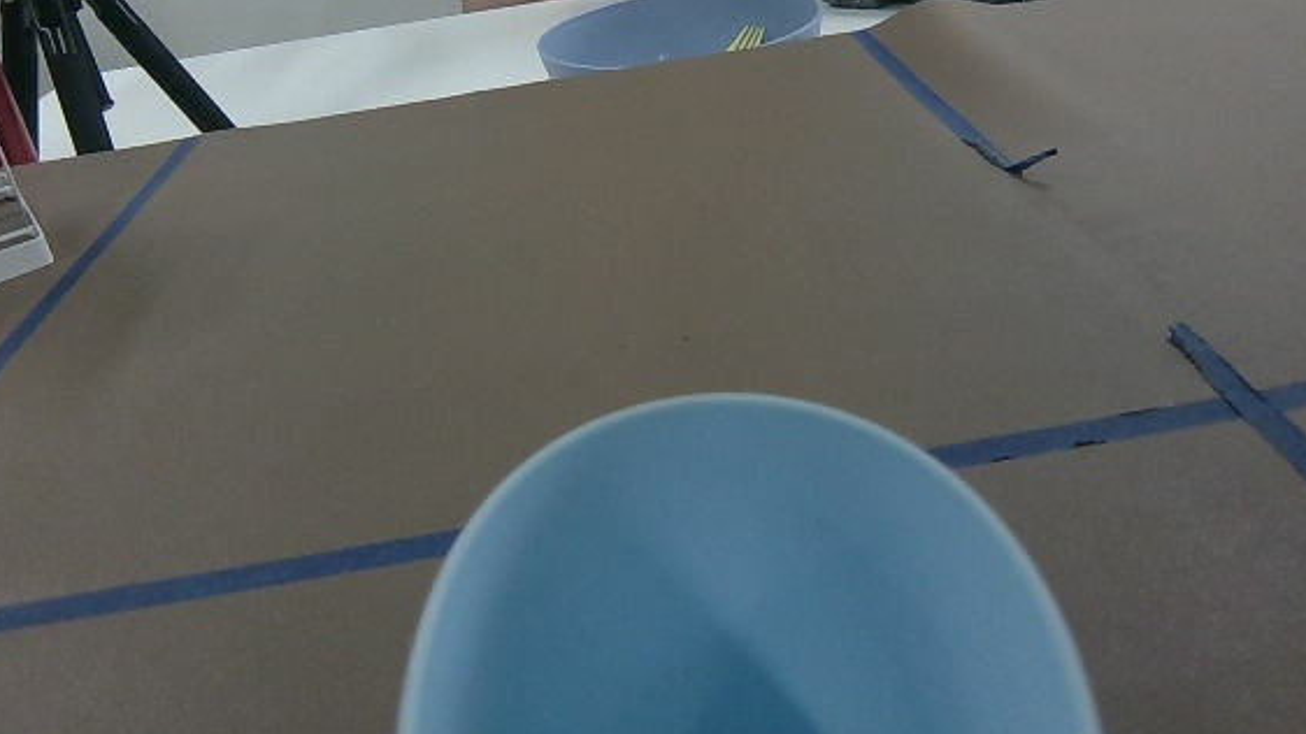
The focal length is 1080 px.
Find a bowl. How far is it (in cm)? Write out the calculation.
Pixel: (668, 24)
Edge pixels: (541, 46), (816, 2)
Apparent size = sqrt((816 - 541)**2 + (46 - 2)**2) = 278 px
True size ~ 19.6 cm
Depth = focal length * true size / apparent size = 1080 * 19.6 / 278 = 76.1 cm
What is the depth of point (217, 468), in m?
0.331
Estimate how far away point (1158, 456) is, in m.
0.276
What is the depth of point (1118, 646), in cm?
22.5
